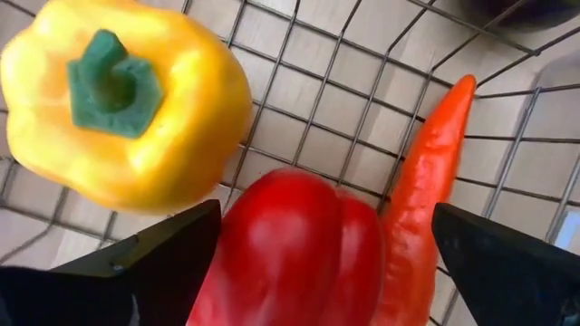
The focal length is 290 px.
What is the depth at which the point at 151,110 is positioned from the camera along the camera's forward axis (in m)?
0.090

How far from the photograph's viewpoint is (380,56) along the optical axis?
0.171 m

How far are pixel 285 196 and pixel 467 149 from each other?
133mm

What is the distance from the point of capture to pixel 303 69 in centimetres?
16.7

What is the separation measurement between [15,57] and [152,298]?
82 millimetres

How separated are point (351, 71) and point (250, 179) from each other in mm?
86

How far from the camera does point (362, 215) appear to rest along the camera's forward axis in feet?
0.394

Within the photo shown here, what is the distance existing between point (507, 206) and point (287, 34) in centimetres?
17.3

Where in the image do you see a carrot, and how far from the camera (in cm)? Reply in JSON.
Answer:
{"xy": [426, 189], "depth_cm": 15.0}

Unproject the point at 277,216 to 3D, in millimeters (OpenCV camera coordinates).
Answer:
(-5, 18, 106)

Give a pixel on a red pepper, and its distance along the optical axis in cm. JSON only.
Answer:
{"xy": [304, 244], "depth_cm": 10.4}

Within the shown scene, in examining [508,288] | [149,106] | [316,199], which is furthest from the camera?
[316,199]

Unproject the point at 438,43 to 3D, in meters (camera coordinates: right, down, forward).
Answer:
(0.087, -0.074, 0.175)

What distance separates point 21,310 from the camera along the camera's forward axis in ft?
0.129

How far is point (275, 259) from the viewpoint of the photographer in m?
0.102

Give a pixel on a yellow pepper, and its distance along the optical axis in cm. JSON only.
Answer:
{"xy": [127, 100], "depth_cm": 8.8}

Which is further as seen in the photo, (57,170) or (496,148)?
(496,148)

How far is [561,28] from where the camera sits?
182 mm

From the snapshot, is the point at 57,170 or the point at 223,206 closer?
the point at 57,170

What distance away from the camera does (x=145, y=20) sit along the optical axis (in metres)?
0.091
